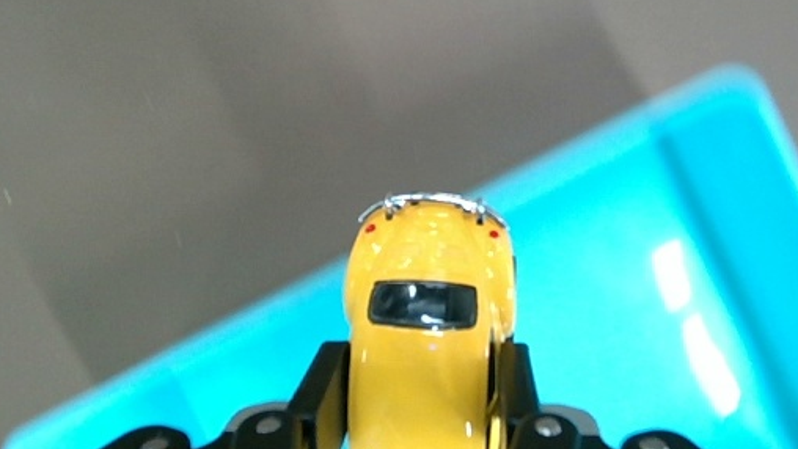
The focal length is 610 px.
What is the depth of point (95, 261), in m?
0.323
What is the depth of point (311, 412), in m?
0.125
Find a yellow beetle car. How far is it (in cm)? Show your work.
Pixel: (429, 281)
Endpoints: (351, 362), (496, 364)
Span in the image = √((496 - 351)² + (364 - 362)²) = 145 px
Real span ≈ 3.5 cm
Distance = focal length · real span / span in the image = 610 · 3.5 / 145 = 14.7 cm
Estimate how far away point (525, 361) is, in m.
0.146
